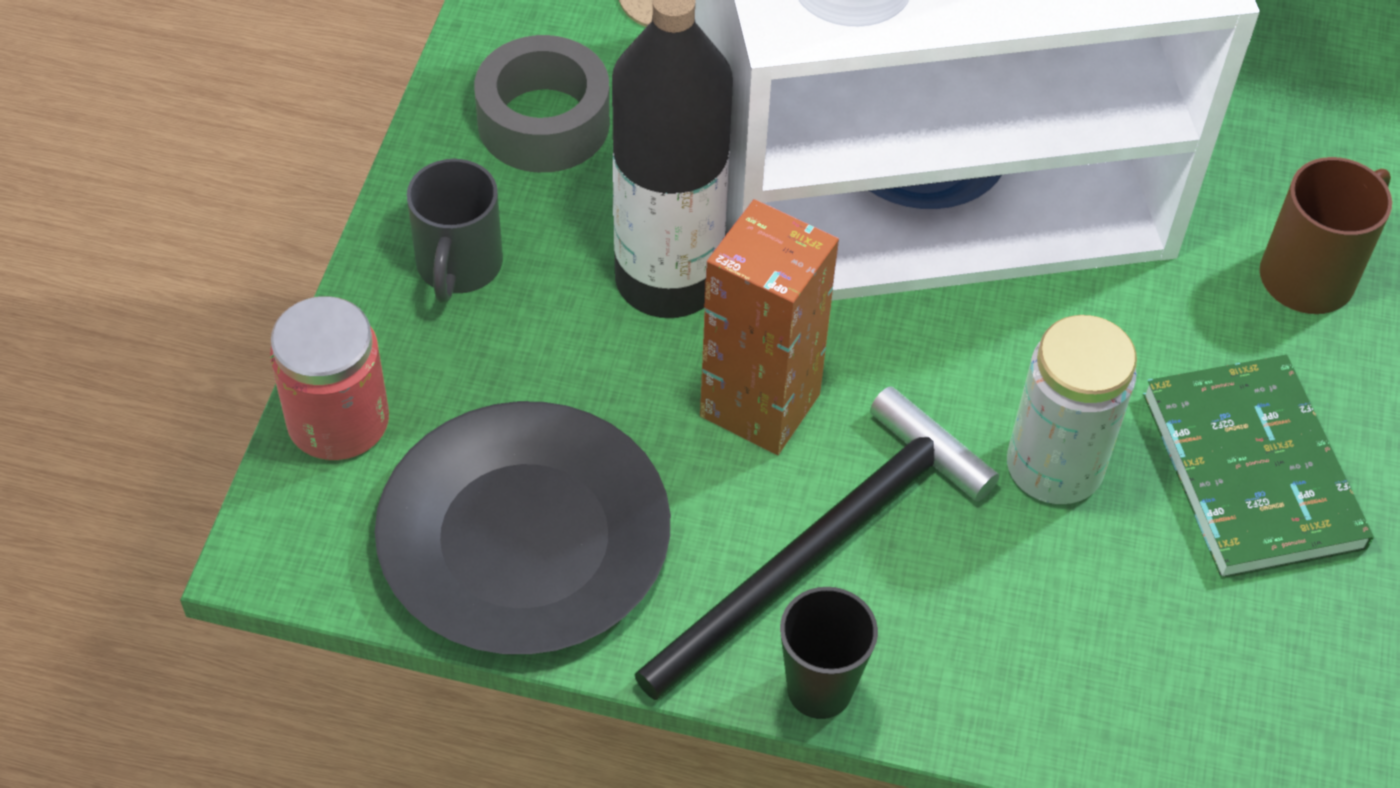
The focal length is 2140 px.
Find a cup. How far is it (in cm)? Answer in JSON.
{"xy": [826, 643], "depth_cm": 152.3}
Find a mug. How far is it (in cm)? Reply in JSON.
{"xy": [1319, 253], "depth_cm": 167.5}
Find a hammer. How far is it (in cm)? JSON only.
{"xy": [825, 535], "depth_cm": 157.7}
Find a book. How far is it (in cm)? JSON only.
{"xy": [1256, 466], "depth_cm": 162.6}
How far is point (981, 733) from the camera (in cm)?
151.5
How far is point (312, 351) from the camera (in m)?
1.550
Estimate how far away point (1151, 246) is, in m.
1.753
